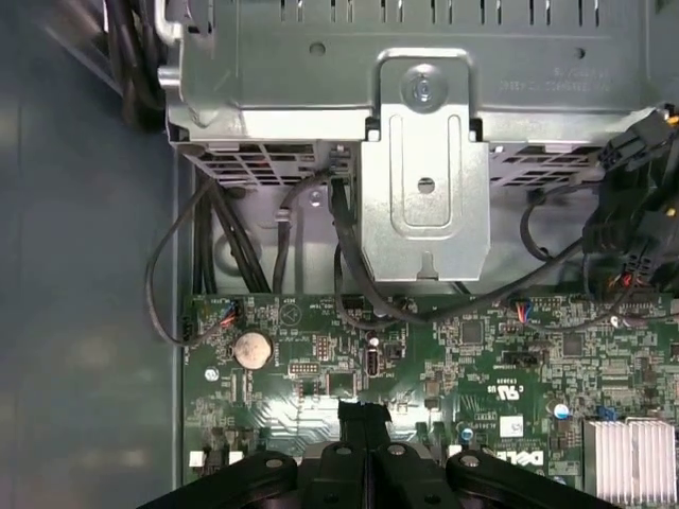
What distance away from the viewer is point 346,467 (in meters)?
0.101

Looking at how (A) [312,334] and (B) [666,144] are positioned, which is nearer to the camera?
(B) [666,144]

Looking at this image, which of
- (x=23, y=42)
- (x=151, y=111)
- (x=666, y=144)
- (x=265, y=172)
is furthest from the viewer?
(x=265, y=172)

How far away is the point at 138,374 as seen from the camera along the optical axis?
19.0 cm

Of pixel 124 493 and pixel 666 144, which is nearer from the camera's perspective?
pixel 666 144

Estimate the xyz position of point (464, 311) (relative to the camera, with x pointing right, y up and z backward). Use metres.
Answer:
(0.071, -0.028, -0.235)

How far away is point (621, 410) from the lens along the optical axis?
24.0cm

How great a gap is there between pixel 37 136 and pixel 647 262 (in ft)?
0.694

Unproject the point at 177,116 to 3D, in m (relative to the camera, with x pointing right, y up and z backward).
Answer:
(-0.060, 0.055, -0.158)

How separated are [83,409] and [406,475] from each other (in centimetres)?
11.8

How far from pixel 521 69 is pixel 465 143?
3.7 cm

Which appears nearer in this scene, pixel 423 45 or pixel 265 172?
pixel 423 45

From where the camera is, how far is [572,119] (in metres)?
0.163

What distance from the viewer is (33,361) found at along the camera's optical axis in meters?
0.124

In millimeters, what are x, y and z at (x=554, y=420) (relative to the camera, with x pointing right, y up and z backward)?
(125, -92, -240)

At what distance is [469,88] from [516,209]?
117 mm

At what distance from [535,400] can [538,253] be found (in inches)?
3.33

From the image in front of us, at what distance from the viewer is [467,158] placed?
0.160 meters

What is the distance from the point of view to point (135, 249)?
0.188 metres

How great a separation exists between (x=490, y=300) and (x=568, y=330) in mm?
51

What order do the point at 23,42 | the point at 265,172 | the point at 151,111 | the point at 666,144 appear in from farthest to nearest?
the point at 265,172 → the point at 151,111 → the point at 666,144 → the point at 23,42

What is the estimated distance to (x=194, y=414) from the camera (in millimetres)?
237

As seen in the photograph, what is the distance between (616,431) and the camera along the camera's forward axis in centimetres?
23.1
